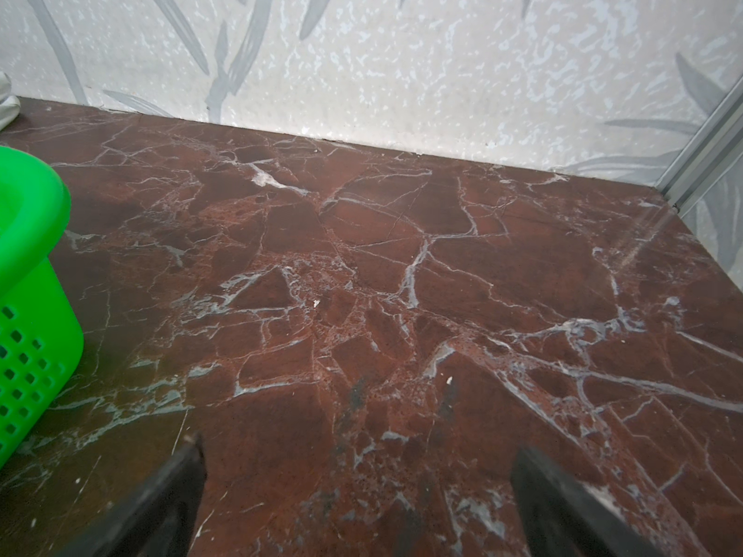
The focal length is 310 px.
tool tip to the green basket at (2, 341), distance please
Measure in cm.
~15.7 cm

